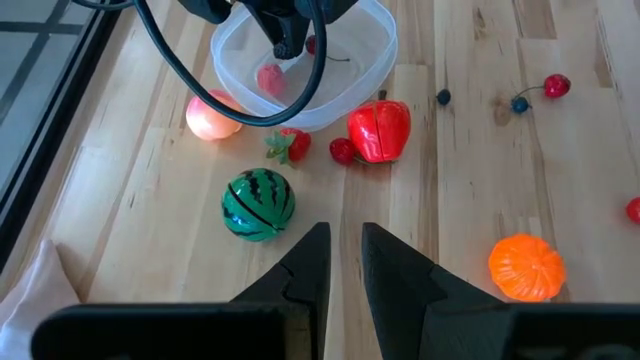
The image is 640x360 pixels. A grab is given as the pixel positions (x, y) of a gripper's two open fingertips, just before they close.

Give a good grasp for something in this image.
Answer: [[256, 144], [322, 154]]

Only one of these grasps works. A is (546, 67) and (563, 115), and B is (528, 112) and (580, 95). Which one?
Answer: A

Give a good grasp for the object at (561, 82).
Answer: [[529, 82], [577, 98]]

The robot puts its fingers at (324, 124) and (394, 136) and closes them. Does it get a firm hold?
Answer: No

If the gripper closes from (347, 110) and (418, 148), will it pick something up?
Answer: Yes

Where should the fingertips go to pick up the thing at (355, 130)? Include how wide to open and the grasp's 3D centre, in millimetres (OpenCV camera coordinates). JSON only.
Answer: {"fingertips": [[339, 135], [411, 148]], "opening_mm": 68, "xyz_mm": [50, -39, 305]}

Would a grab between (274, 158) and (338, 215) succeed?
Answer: No

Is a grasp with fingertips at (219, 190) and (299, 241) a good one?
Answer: Yes

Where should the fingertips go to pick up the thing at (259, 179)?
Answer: [[222, 240], [299, 177]]

